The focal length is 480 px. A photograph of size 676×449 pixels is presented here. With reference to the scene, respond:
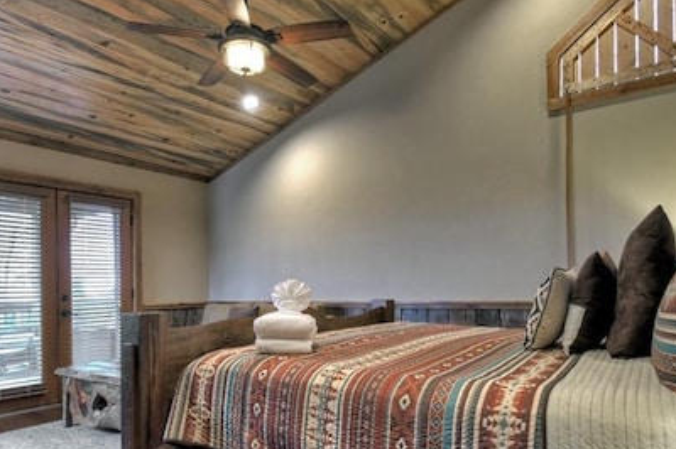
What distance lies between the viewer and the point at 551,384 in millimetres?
1280

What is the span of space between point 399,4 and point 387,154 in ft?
3.88

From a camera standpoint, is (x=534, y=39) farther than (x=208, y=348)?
Yes

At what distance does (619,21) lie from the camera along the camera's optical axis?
350 centimetres

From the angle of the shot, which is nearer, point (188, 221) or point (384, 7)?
point (384, 7)

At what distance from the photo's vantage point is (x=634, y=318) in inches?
66.0

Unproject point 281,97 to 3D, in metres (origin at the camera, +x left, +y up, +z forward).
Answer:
(0.54, 1.19, 4.74)

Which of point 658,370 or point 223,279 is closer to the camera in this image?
point 658,370

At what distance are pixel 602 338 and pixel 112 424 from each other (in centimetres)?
310

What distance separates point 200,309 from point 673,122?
477cm

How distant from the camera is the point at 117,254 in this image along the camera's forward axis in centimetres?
487

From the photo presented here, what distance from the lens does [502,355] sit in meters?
1.82

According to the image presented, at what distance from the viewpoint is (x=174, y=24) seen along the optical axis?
3.55 meters

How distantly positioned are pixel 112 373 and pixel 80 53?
2278mm

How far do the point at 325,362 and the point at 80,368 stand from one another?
8.59 ft

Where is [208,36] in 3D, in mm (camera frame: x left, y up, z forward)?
(714, 1019, 2775)

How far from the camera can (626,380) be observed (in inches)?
52.2

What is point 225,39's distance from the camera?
2.76 meters

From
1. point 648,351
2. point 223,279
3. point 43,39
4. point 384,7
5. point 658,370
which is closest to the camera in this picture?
point 658,370

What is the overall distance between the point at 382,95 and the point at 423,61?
17.6 inches

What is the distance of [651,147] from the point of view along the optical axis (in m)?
3.26

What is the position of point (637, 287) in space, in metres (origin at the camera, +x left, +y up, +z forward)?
(-1.05, -0.23, 1.67)

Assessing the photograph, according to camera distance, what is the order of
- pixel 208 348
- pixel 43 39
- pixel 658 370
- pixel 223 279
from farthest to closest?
pixel 223 279
pixel 43 39
pixel 208 348
pixel 658 370
